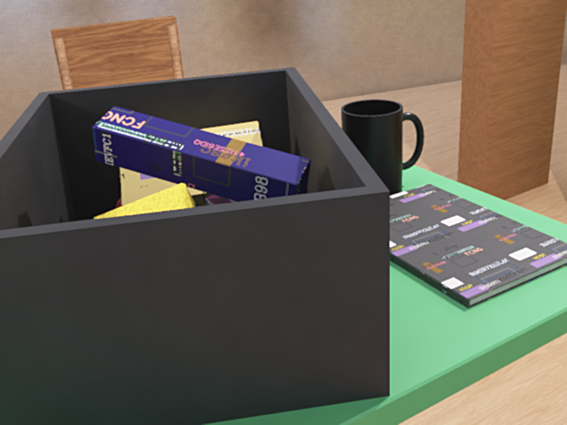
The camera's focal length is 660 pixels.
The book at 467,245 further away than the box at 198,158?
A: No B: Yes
B
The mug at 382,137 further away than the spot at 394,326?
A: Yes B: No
A
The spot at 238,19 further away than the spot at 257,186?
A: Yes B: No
A
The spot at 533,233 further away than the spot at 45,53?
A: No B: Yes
A
